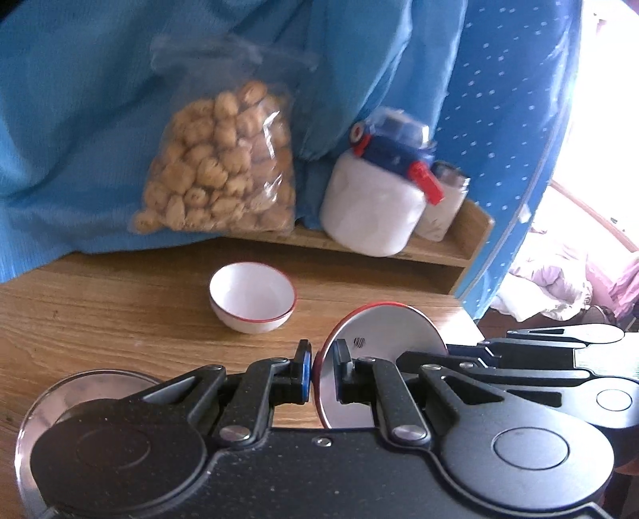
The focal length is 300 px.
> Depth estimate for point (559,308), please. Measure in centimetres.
123
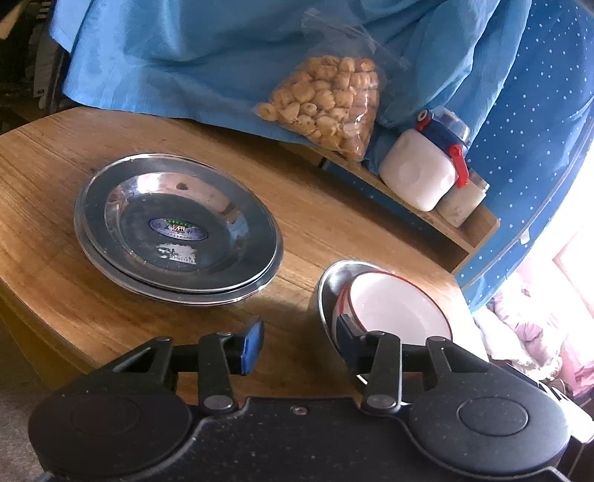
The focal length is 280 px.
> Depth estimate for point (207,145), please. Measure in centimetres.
37
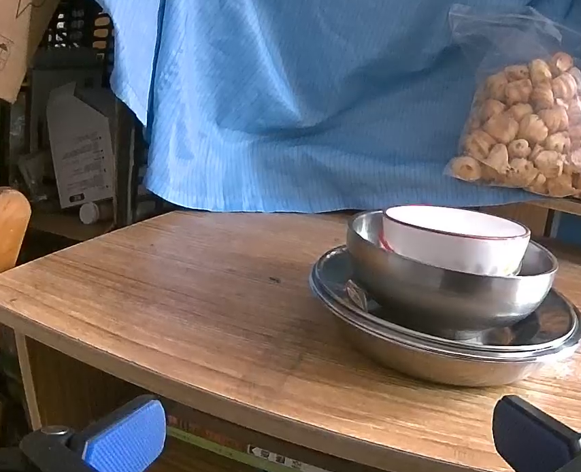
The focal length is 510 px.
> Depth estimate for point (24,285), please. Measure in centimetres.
31
